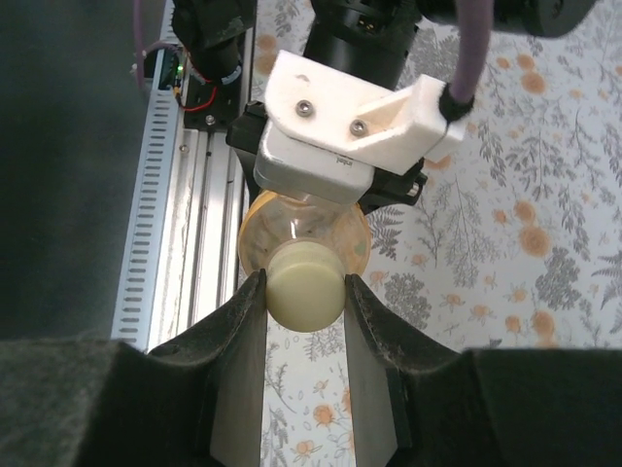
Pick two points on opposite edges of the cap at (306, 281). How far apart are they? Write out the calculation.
Physical span ≈ 3.4 cm
Edge pixels: (306, 240), (306, 332)
Apparent span = 332 - 240 = 92 px
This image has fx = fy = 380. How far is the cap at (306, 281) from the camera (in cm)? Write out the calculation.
Depth = focal length * physical span / apparent span = 380 * 3.4 / 92 = 14.0 cm
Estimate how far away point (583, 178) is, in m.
0.539
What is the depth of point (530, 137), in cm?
55.3
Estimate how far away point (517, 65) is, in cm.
59.5
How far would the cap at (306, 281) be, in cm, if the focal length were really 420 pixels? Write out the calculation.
Depth = focal length * physical span / apparent span = 420 * 3.4 / 92 = 15.5 cm
